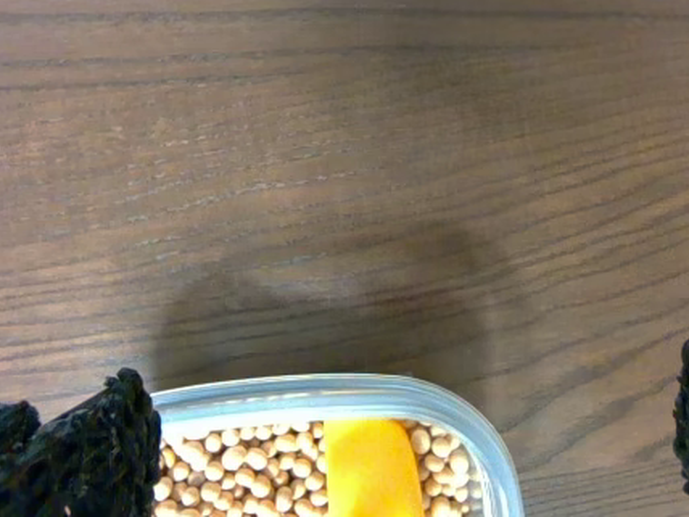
(1) How far across, left or right, is the container near x=314, y=397 from the jaws in inches?
Solution: 1.1 to the left
(2) How far do I need to slide sideways to line up with the yellow scoop near x=371, y=461 in inches?
Solution: 0.4 to the left
(3) How much higher or lower than the tool line is the yellow scoop near x=371, y=461, as seen by the wrist camera in inches?
Solution: 2.7 down
(4) The yellow scoop near x=371, y=461 — how far ahead of the fingertips along the approach axis in inches? Leave out the unit.
Solution: 2.0
(5) Would the container near x=314, y=397 remain out ahead of the end effector after it moves 3.6 inches forward?
Solution: No.
